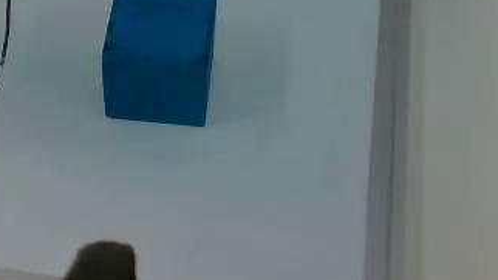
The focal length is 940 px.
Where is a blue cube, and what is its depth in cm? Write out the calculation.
Pixel: (163, 27)
Edges: (104, 48), (210, 58)
Apparent size = √((210 − 104)² + (58 − 48)²) = 106 px
Real size ≈ 5.0 cm
Depth = focal length × real size / apparent size = 940 × 5.0 / 106 = 44.3 cm
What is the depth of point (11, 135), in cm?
46.8
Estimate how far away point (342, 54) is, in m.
0.500
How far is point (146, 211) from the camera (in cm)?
43.9
